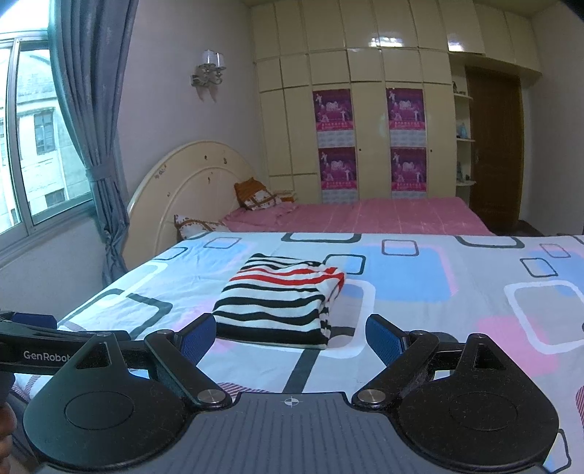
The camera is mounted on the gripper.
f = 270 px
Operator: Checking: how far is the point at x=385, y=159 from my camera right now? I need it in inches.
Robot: 102.4 in
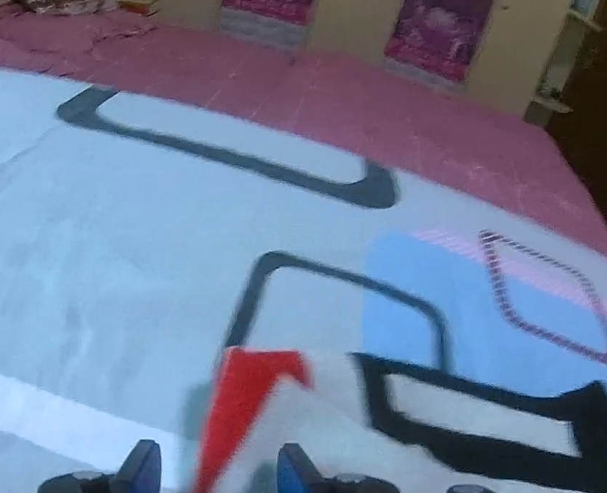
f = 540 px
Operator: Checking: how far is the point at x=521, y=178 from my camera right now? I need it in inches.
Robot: 52.4 in
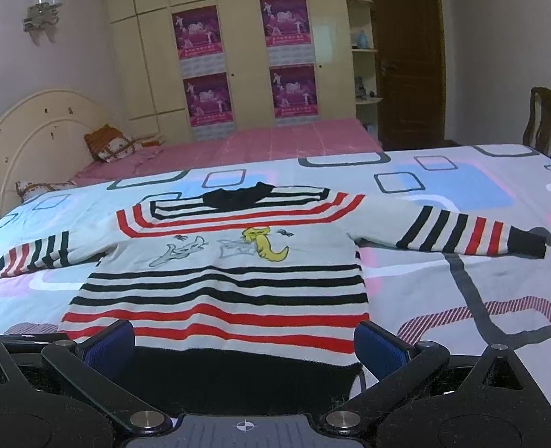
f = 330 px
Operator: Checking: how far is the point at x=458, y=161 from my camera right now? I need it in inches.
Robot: 32.6 in
